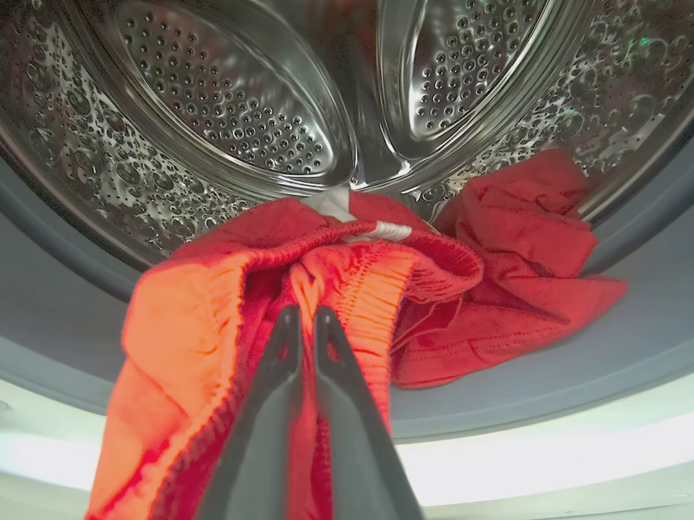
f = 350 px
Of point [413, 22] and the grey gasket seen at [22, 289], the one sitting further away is point [413, 22].
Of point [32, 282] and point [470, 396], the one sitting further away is point [470, 396].
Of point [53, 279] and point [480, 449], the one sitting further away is point [480, 449].
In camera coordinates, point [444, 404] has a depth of 18.1 cm.
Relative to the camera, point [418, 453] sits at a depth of 20.3 cm.
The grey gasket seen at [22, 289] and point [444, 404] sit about 19.2 cm from each other.
